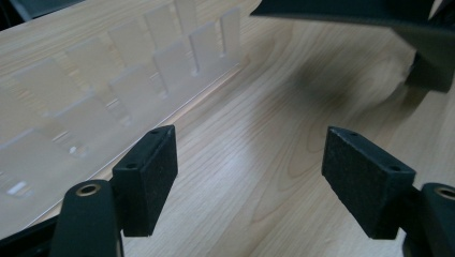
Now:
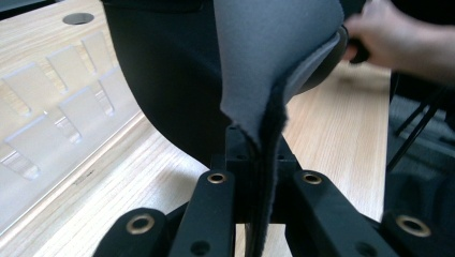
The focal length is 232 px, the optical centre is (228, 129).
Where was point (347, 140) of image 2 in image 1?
out of view
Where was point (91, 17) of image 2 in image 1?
out of view
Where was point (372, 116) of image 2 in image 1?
out of view
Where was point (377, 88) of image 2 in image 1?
out of view
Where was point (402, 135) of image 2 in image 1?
out of view
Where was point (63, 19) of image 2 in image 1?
out of view
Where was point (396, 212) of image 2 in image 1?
on the gripper
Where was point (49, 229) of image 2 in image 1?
hidden
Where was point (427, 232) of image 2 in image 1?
on the gripper
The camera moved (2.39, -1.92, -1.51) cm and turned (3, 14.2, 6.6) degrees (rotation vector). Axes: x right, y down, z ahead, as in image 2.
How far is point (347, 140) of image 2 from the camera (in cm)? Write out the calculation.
Match in image 1: out of view, so can't triangulate
Depth: about 25.9 cm
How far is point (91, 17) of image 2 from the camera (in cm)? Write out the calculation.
Match in image 1: out of view, so can't triangulate
Depth: about 41.0 cm
